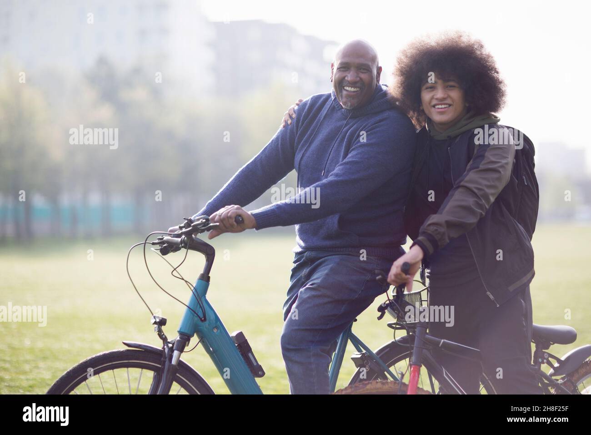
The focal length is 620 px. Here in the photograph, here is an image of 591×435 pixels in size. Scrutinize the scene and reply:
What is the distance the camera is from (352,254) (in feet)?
10.5

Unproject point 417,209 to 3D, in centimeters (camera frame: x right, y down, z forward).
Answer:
(65, -4, 331)

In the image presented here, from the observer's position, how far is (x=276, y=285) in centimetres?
1669

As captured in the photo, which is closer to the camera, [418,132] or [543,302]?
[418,132]

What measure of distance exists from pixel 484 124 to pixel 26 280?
1662cm

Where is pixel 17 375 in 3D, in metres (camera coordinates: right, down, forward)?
(-2.79, 1.58, 6.27)

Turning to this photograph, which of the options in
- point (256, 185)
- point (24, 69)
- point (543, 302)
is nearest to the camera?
point (256, 185)

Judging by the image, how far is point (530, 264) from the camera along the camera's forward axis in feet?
10.2

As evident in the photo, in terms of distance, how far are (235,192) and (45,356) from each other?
16.7 ft

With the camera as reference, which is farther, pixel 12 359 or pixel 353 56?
pixel 12 359

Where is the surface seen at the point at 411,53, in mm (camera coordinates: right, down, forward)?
(651, -916, 3494)

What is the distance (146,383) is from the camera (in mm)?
2982

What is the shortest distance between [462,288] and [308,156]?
1.08 meters

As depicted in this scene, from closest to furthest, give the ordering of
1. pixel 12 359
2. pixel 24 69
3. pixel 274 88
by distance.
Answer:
pixel 12 359 → pixel 24 69 → pixel 274 88

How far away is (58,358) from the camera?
753 centimetres

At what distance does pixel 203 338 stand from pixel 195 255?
2484 cm

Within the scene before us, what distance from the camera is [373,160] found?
10.1ft

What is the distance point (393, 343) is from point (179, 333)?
1.28m

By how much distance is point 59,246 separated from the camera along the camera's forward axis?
112 ft

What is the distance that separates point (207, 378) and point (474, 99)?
4207 mm

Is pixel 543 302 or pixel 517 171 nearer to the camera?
pixel 517 171

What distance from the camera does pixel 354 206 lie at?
10.6 ft
